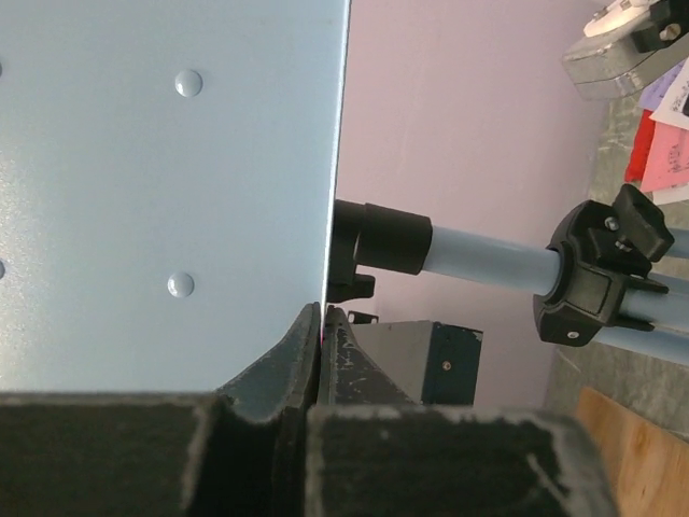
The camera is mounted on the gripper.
(1) How far away from the viewer does point (x=19, y=284) sit? Report lengths in centimetres. Number only.
Solution: 15.3
(2) How far away from the viewer does point (x=319, y=83) sit? Report lengths in centimetres. Number only.
Solution: 14.6
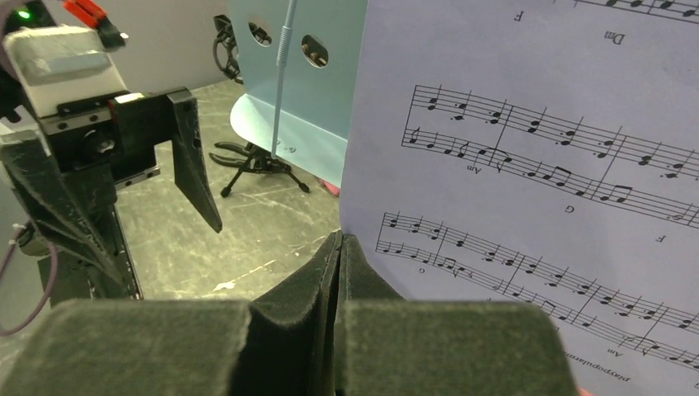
(3) How far away from the viewer does point (x=576, y=171) sit? Report lengths in centimetres. Number only.
Solution: 11.8
(4) How far away from the viewer does point (x=426, y=231) sit? Report lengths in centimetres. Number only.
Solution: 14.4
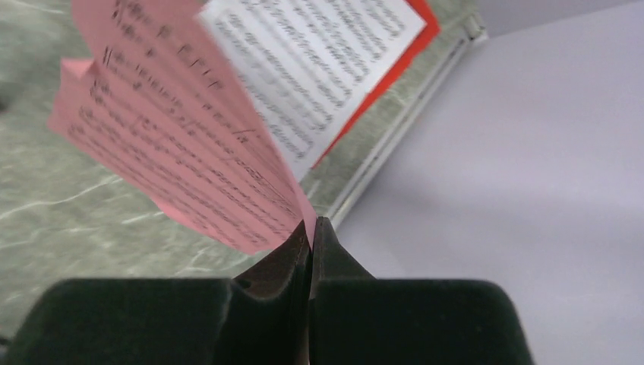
(5) How far away from the viewer does point (x=490, y=23) sit? Report lengths in centimetres. Number only.
Solution: 54.5
(6) How far away from the viewer does point (x=365, y=33) sit? Report lengths in centimetres. Number only.
Solution: 43.9
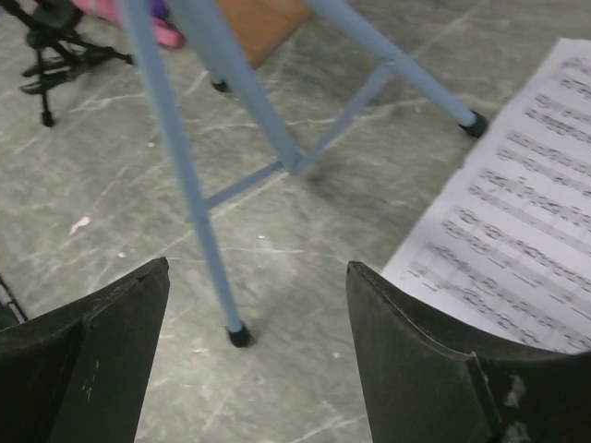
(7) How far away from the viewer does point (x=99, y=397) sit? Report lengths in centimetres. Number only.
Solution: 8.9
(8) How far away from the viewer does point (x=372, y=331) sit? Report lengths in centimetres. Number only.
Solution: 11.2
